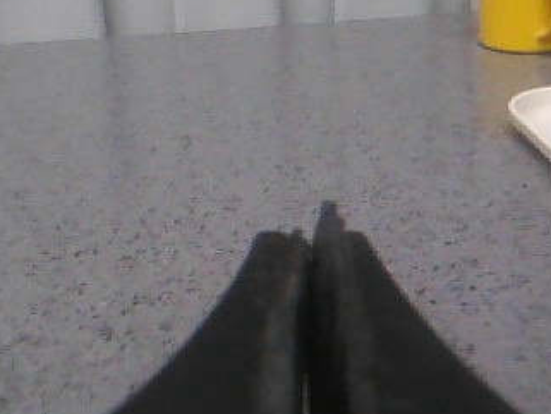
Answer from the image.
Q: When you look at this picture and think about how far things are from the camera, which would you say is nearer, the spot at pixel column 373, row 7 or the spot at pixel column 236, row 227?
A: The spot at pixel column 236, row 227
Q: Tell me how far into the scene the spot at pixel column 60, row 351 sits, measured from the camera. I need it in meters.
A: 0.29 m
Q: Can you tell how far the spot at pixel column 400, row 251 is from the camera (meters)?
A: 0.34 m
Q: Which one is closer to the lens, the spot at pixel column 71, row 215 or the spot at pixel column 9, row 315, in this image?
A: The spot at pixel column 9, row 315
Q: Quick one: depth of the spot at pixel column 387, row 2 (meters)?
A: 0.70 m
